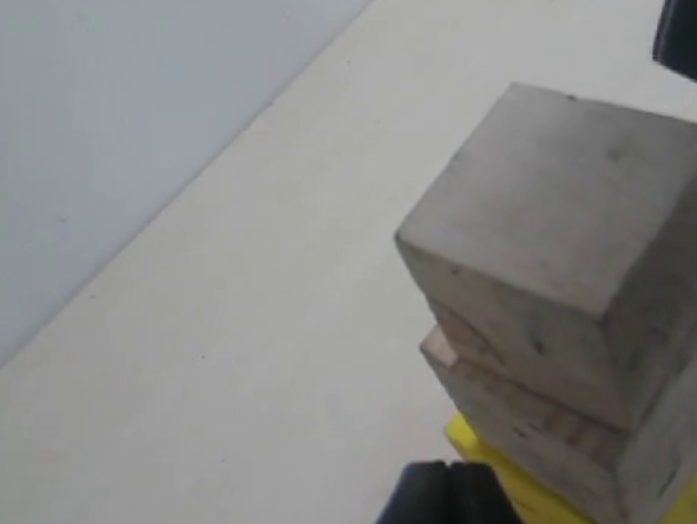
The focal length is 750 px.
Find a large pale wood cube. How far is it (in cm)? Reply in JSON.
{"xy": [564, 248], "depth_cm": 11.1}
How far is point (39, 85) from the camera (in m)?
0.43
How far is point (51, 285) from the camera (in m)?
0.48
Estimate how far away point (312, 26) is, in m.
0.55
